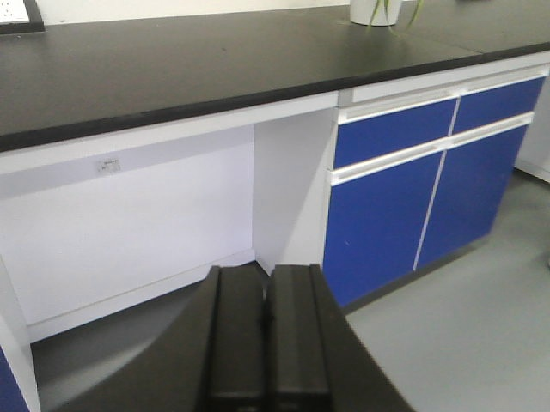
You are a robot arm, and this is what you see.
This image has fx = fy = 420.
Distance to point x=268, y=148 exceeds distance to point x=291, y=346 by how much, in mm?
1079 mm
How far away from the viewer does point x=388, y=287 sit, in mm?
1404 mm
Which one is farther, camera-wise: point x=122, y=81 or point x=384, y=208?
point x=384, y=208
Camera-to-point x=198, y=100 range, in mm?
685 mm
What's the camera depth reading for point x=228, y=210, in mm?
1313 mm
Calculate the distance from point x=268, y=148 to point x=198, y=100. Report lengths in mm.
493 mm
